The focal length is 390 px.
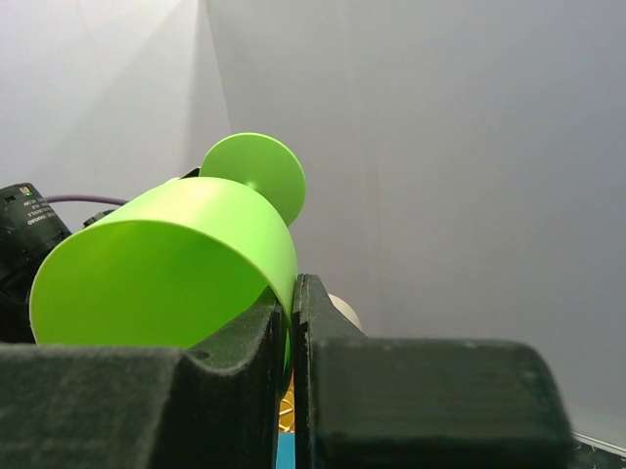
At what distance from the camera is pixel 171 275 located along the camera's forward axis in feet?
0.534

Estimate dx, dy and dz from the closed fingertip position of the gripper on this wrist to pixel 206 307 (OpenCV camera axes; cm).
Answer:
(-3.9, 1.4, 2.0)

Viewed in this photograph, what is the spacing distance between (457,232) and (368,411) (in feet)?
2.425

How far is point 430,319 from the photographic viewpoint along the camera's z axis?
2.646ft

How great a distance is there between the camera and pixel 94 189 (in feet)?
2.591

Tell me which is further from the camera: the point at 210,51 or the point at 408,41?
the point at 210,51

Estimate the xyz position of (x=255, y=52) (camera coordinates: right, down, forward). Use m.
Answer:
(-0.135, -0.434, 0.893)

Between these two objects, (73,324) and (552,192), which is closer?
(73,324)

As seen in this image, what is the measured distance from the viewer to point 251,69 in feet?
3.001

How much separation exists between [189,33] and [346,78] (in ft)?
1.395

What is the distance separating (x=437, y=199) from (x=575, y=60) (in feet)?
0.968

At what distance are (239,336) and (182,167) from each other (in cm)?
91.6

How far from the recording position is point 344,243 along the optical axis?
905 millimetres

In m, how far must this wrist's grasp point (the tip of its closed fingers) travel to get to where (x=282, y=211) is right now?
0.123

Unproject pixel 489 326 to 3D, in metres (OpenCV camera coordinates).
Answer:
(0.333, 0.168, 0.724)

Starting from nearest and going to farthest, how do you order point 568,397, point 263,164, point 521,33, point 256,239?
point 256,239, point 263,164, point 521,33, point 568,397

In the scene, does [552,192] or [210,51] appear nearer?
[552,192]

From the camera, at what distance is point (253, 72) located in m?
0.916

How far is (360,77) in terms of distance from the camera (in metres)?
0.757

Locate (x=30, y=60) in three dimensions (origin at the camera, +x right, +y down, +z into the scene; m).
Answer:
(-0.519, -0.327, 0.698)

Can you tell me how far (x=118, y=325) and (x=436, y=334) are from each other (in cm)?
75.4

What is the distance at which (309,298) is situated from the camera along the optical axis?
111 mm

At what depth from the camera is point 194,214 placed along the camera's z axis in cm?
12.0

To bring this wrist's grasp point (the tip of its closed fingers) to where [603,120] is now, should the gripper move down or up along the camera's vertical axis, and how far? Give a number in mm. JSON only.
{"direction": "up", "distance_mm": 180}

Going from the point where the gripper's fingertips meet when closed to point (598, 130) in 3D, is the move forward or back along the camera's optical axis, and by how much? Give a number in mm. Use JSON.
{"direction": "forward", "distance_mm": 386}

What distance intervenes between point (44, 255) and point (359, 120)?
63.9 cm

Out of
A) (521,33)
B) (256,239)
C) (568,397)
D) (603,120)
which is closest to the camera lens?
(256,239)
